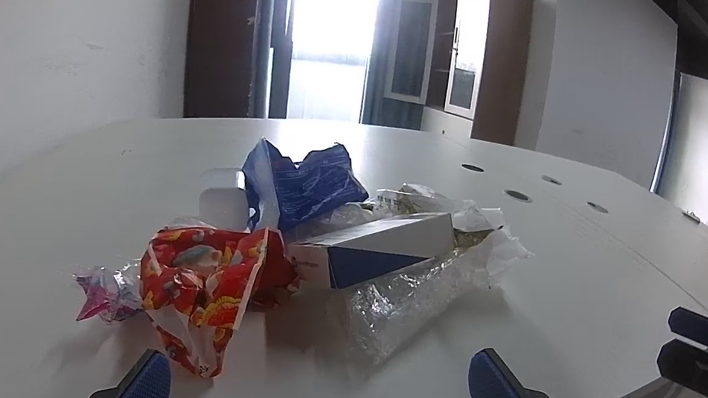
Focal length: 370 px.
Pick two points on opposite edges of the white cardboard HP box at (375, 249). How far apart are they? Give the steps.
True size: about 13.1 cm
Edges: (297, 271), (453, 228)
Size in pixels = sqrt((453 - 297)^2 + (271 - 228)^2) = 162 px
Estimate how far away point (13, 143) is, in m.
0.608
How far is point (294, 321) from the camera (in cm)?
29.4
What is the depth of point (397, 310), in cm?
24.9
